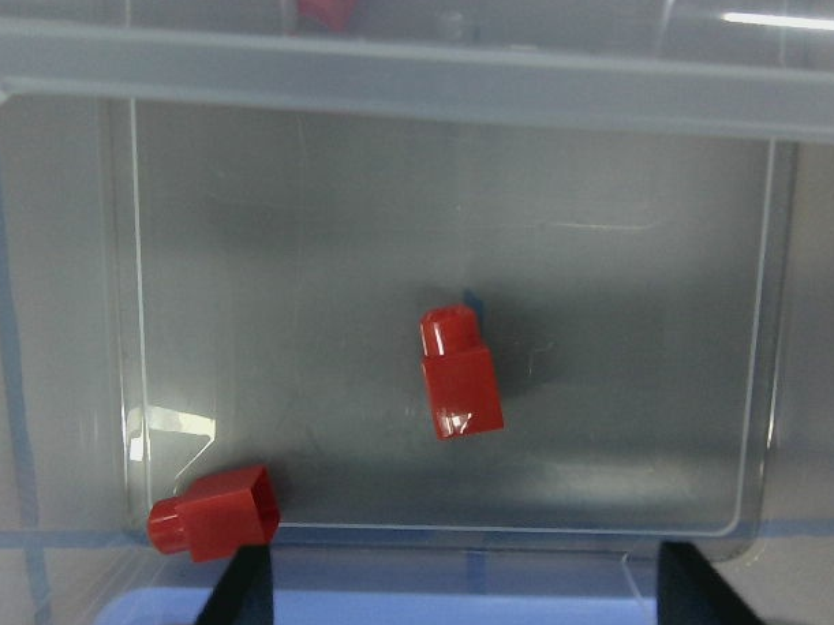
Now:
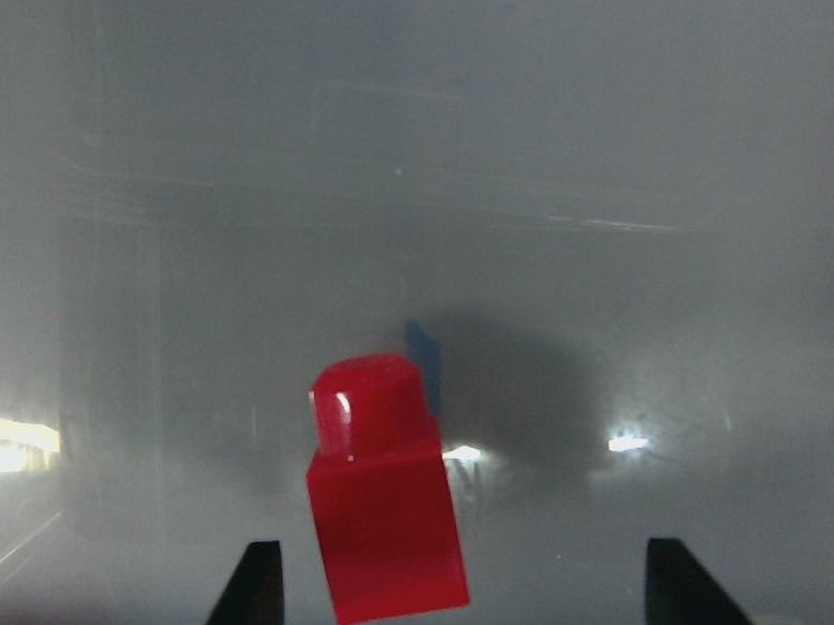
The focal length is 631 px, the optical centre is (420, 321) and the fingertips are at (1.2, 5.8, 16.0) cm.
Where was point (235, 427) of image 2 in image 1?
[372, 350]
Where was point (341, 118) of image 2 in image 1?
[427, 180]
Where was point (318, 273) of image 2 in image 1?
[415, 264]
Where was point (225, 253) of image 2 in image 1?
[363, 254]
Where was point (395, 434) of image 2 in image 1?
[464, 342]
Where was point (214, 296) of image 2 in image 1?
[357, 278]
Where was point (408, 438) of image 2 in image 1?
[471, 344]
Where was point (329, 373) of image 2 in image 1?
[429, 313]
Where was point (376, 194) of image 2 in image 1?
[446, 220]
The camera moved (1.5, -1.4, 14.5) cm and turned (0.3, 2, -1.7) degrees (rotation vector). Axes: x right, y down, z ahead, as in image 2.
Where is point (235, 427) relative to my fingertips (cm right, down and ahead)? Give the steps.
Same point in image 1: (372, 350)
Lens distortion: small
With the camera's turn undone = (372, 350) rotated by (-0.3, -2, 1.7) degrees = (349, 352)
Parallax in x = 349 - 235 = 114 px
Pixels from centre = 349 - 420 = -71 px
Depth = (focal length * move right - pixels from centre * move ahead) / parallax = (631 * 1.5 - (-71) * 14.5) / 114 = (946.5 - (-1029.5)) / 114 = 1976 / 114 = 17.3 cm
Right of the camera = (x - centre x) * depth / focal length = (235 - 420) * 17.3 / 631 = -5.1 cm
Down from the camera = (y - centre y) * depth / focal length = (427 - 321) * 17.3 / 631 = 2.9 cm
Offset = (right, down, depth) - fingertips = (-5.1, 2.9, 17.3) - (1.2, 5.8, 16.0) = (-6.3, -2.9, 1.3) cm
Would closing now pinch that exact spot? no
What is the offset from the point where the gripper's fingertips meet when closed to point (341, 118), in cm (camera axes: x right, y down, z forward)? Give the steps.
Same point in image 1: (427, 180)
Lens distortion: small
With the camera's turn undone = (427, 180) rotated by (-0.3, -2, 1.7) degrees = (409, 183)
Parallax in x = 409 - 341 = 68 px
Pixels from centre = 409 - 420 = -11 px
Depth = (focal length * move right - pixels from centre * move ahead) / parallax = (631 * 1.5 - (-11) * 14.5) / 68 = (946.5 - (-159.5)) / 68 = 1106 / 68 = 16.3 cm
Right of the camera = (x - centre x) * depth / focal length = (341 - 420) * 16.3 / 631 = -2.0 cm
Down from the camera = (y - centre y) * depth / focal length = (118 - 321) * 16.3 / 631 = -5.2 cm
Offset = (right, down, depth) - fingertips = (-2.0, -5.2, 16.3) - (1.2, 5.8, 16.0) = (-3.2, -11.0, 0.3) cm
Would closing now pinch that exact spot? no
